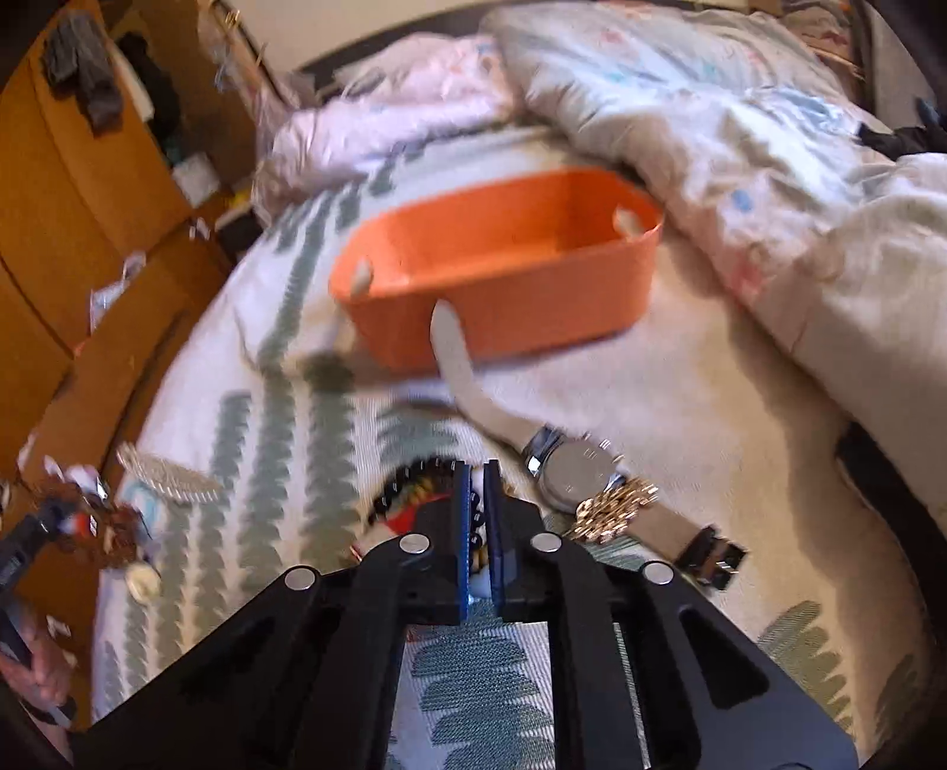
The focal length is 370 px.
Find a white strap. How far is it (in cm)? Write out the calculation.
Position in the image: (448, 343)
Edges: (430, 325), (525, 448)
Size in pixels = √((525 - 430)² + (448 - 325)²) = 155 px
Actual size ≈ 7.6 cm
Depth = focal length × actual size / size in pixels = 370 × 7.6 / 155 = 18.1 cm
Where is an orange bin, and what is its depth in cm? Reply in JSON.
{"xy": [521, 282], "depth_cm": 16.8}
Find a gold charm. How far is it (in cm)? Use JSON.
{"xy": [606, 514], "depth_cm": 13.9}
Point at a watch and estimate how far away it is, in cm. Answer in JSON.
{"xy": [580, 477], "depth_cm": 15.6}
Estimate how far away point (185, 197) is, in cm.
103.0
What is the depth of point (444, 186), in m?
0.469
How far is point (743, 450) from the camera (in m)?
0.139
